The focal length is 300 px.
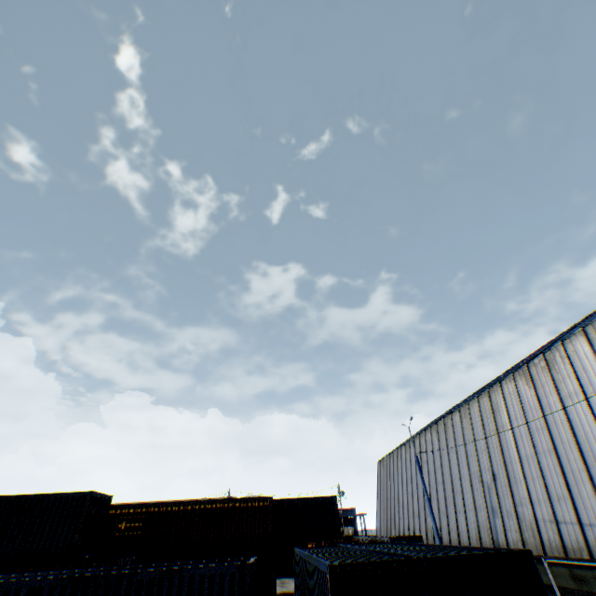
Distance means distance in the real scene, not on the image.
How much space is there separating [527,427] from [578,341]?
613 cm

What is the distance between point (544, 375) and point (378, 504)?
34006 millimetres

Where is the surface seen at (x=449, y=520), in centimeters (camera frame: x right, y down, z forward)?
(1243, 1825, 2448)

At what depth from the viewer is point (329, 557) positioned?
1027cm

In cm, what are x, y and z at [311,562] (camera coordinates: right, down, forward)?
(46, 901, 1013)

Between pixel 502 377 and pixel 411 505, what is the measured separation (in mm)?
18264

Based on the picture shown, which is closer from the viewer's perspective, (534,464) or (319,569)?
(319,569)

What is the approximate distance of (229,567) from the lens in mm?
9094

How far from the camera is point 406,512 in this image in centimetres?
3247

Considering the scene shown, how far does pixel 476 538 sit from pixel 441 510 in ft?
16.8

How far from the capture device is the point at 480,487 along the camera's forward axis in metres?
21.5

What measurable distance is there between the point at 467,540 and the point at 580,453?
40.9 feet

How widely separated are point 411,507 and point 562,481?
20644 mm

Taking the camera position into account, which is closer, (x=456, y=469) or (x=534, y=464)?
(x=534, y=464)

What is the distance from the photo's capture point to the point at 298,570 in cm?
1427

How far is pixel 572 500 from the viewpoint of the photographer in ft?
48.3

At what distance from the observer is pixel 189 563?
10852 millimetres

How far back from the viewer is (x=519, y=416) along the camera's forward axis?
19141mm

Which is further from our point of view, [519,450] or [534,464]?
[519,450]

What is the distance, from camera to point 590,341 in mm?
15312

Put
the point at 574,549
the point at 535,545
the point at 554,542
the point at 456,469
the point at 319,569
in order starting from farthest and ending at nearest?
the point at 456,469, the point at 535,545, the point at 554,542, the point at 574,549, the point at 319,569

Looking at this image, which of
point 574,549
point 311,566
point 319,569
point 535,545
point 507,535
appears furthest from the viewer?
point 507,535

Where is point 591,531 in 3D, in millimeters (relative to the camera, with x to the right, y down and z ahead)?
(13372, 10617, 13562)
